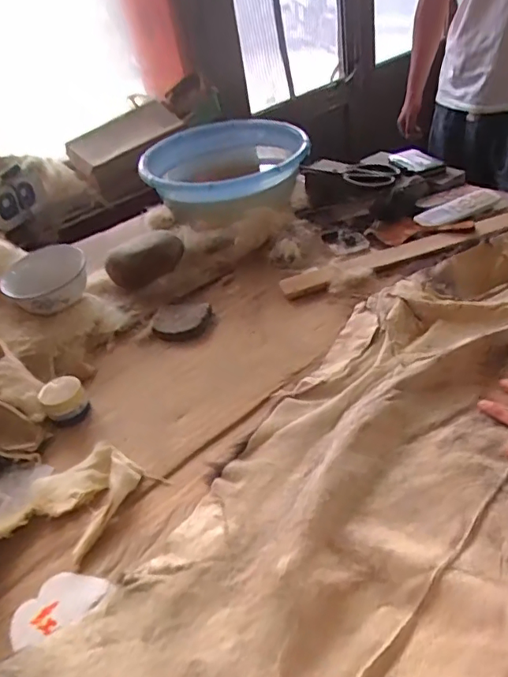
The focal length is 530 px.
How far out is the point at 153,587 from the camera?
18.61 inches

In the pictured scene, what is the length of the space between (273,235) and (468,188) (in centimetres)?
38.9

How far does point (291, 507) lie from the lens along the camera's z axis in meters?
0.507

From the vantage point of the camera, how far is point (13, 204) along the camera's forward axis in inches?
45.13

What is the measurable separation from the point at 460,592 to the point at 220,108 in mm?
1397

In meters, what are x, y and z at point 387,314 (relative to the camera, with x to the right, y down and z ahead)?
(0.185, -0.033, 0.731)

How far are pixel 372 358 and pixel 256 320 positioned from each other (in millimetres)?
213

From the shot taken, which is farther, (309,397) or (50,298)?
(50,298)

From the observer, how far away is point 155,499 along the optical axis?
22.84 inches

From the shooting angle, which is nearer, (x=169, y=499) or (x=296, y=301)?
(x=169, y=499)

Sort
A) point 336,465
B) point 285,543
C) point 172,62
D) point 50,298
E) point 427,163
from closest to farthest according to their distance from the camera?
1. point 285,543
2. point 336,465
3. point 50,298
4. point 427,163
5. point 172,62

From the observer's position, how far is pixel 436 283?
760 mm

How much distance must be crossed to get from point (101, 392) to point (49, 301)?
196 millimetres

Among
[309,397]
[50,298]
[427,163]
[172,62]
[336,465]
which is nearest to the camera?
[336,465]

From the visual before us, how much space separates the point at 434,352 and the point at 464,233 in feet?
1.091

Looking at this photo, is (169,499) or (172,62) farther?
(172,62)

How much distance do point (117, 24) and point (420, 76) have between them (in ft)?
3.033

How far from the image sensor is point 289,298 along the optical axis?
843 mm

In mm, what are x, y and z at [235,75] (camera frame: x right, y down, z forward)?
(-54, -773, 1554)

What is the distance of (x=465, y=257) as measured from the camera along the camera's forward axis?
0.760m

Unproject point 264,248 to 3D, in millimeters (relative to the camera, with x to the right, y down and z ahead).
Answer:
(20, -166, 970)

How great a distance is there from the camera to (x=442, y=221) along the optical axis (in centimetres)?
94.7

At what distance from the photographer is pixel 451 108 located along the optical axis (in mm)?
1648
